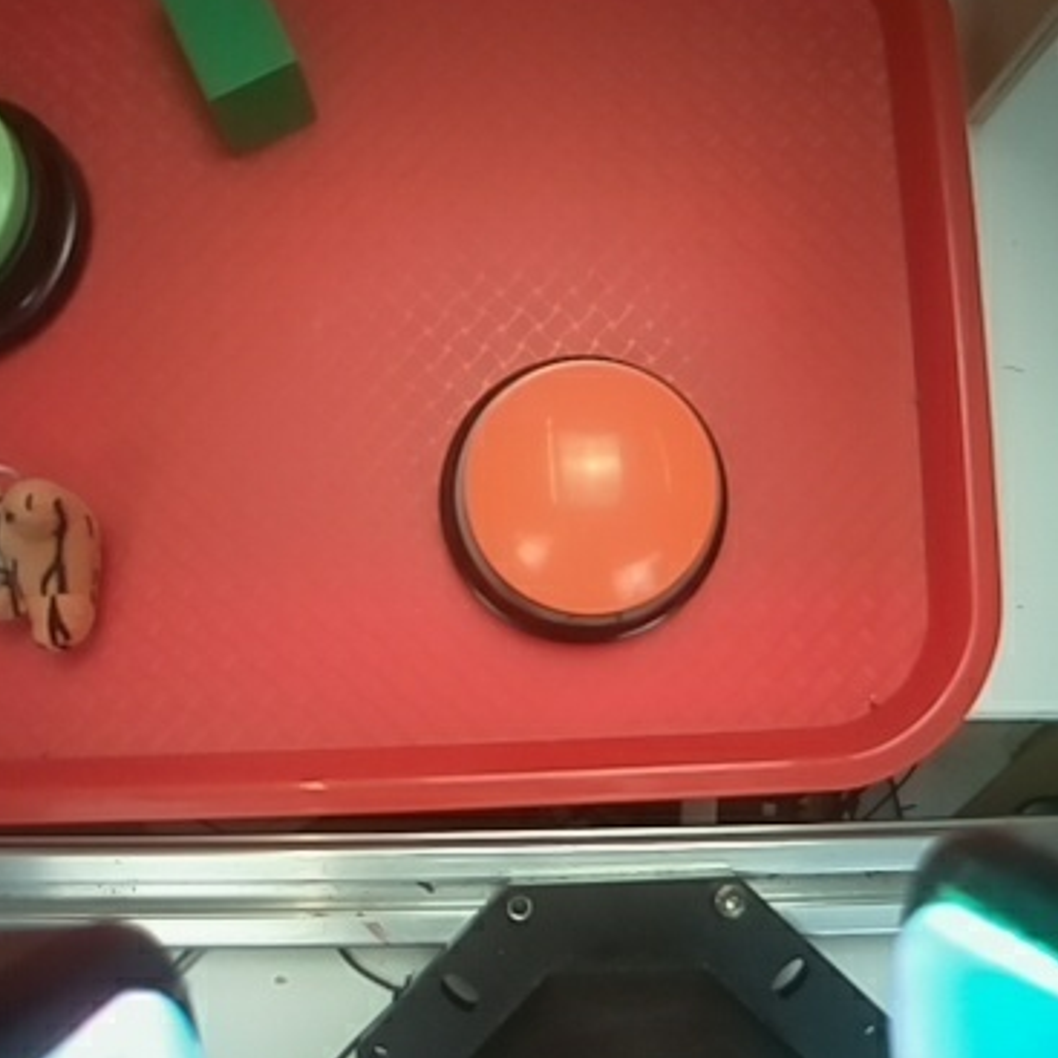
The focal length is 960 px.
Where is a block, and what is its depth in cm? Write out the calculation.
Pixel: (243, 61)
Edge pixels: (186, 52), (275, 10)
Size in the image = √((275 − 186)² + (52 − 10)²) = 98 px
True size ≈ 2.9 cm
Depth = focal length × true size / size in the image = 960 × 2.9 / 98 = 28.4 cm
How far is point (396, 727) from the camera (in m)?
0.286
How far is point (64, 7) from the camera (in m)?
0.293
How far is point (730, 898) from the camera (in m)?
0.253
